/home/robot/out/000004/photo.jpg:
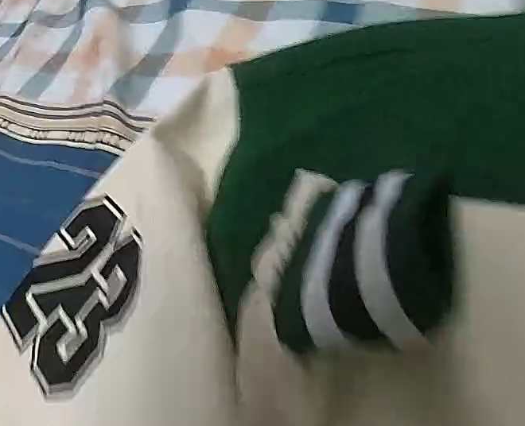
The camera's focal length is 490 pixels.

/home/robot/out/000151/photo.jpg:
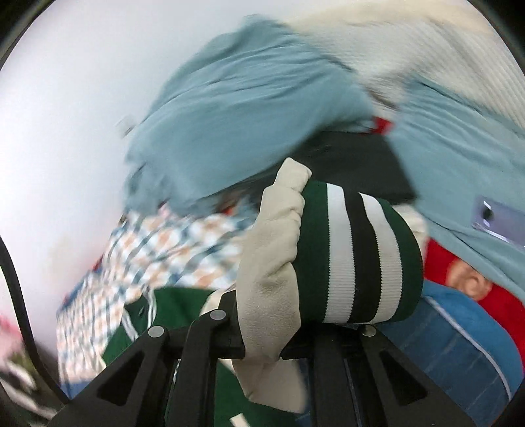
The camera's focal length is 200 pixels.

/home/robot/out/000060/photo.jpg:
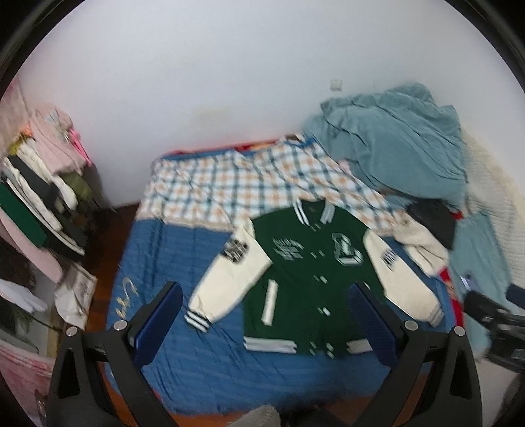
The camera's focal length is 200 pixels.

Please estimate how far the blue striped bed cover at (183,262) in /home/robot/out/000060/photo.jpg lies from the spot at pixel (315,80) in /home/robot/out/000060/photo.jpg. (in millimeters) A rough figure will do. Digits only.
1224
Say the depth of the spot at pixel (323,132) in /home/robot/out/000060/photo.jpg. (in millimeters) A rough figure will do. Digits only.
1036
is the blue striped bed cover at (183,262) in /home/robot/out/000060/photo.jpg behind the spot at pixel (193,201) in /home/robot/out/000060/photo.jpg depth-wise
No
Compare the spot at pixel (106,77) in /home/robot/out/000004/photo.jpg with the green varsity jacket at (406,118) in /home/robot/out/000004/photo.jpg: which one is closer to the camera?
green varsity jacket at (406,118) in /home/robot/out/000004/photo.jpg
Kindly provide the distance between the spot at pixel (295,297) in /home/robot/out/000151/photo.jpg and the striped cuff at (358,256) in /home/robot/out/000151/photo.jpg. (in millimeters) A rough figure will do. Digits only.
29
